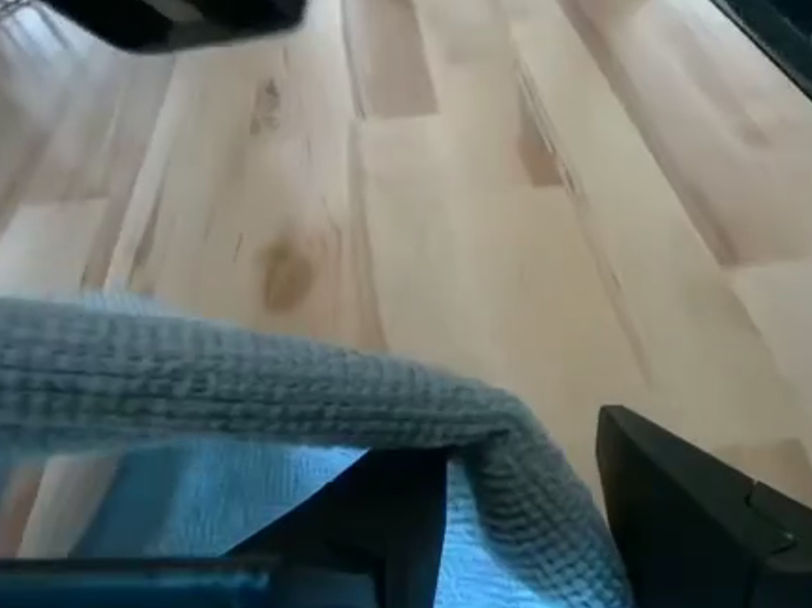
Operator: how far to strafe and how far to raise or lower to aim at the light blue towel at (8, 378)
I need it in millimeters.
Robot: Left by 57 mm / up by 30 mm
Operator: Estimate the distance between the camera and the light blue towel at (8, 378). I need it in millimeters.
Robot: 61 mm
